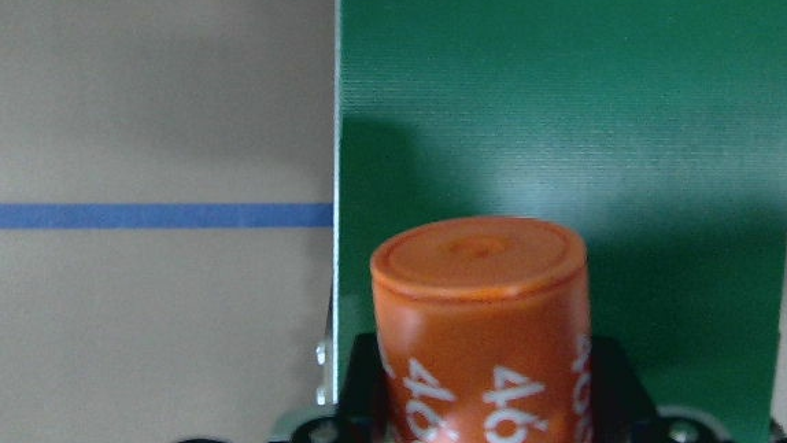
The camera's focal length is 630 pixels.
Give the horizontal offset in the image from the fingertips to the long dark green conveyor belt at <573, 4>.
Options: 27 mm to the right | 27 mm to the left
Answer: 27 mm to the right
how far up or down should you move the gripper, in its own frame, to line up on the long dark green conveyor belt at <573, 4>?
Options: 94 mm down | 94 mm up
Answer: 94 mm up
Would a 20 mm advance of the TCP along its approach vector fall short of the long dark green conveyor belt at <573, 4>?
Options: No | Yes
Answer: Yes
